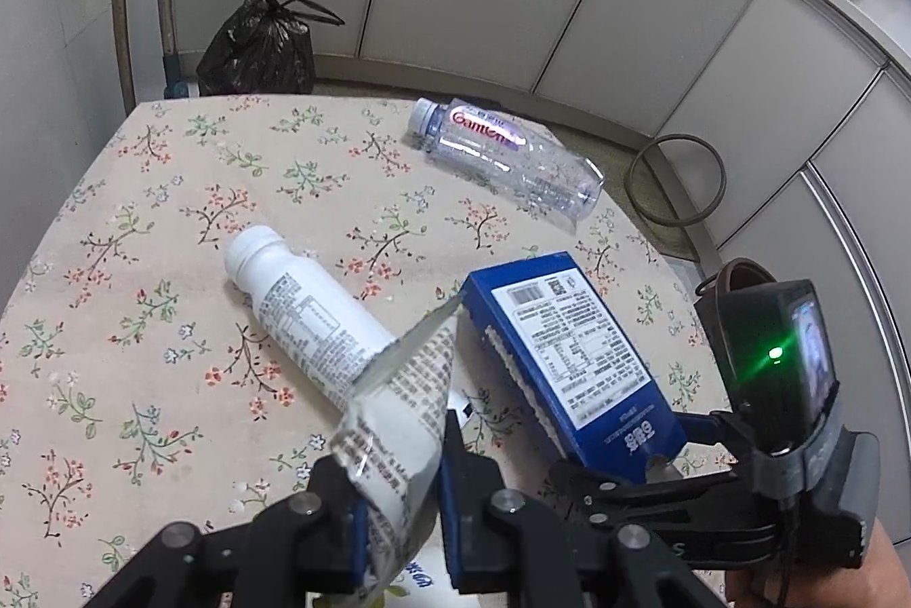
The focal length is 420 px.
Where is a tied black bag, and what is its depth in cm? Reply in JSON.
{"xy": [261, 51], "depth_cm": 52.7}
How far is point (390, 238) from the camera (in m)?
0.294
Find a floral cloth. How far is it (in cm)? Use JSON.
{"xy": [134, 401], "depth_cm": 20.0}
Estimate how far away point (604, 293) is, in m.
0.326
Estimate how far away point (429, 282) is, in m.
0.286
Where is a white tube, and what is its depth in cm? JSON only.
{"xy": [322, 328], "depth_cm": 20.2}
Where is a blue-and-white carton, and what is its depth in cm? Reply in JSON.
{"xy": [537, 312], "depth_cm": 23.2}
